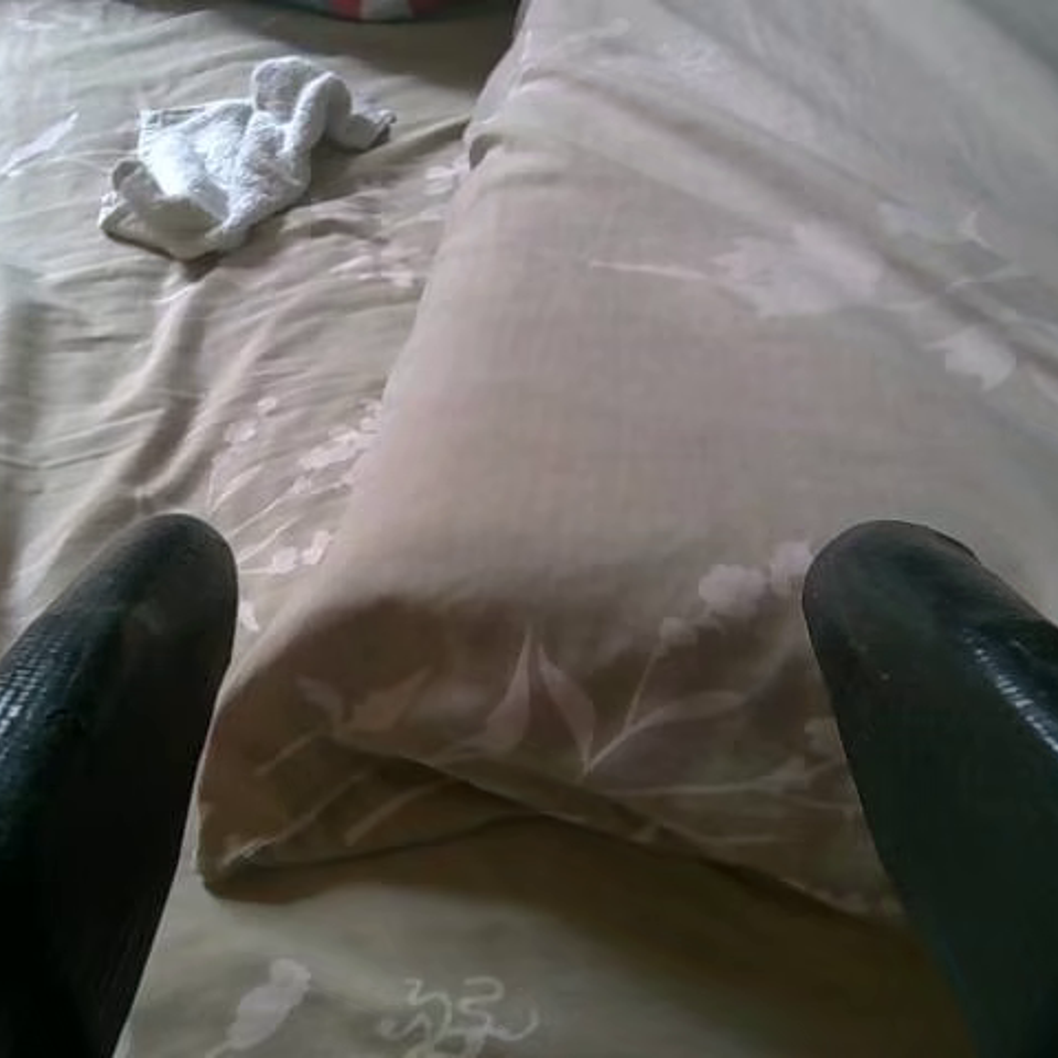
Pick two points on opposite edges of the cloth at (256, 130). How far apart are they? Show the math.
Physical span ≈ 17.8 cm
Opposite edges: (116, 235), (333, 73)
Apparent span = sqrt((333 - 116)^2 + (235 - 73)^2) = 271 px
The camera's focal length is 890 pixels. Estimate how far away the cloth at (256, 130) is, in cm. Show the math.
Distance = focal length * physical span / apparent span = 890 * 17.8 / 271 = 58.5 cm
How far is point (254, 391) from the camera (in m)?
0.476
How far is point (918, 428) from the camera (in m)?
0.254
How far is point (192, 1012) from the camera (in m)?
0.282
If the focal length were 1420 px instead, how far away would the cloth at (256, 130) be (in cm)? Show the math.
Distance = focal length * physical span / apparent span = 1420 * 17.8 / 271 = 93.3 cm
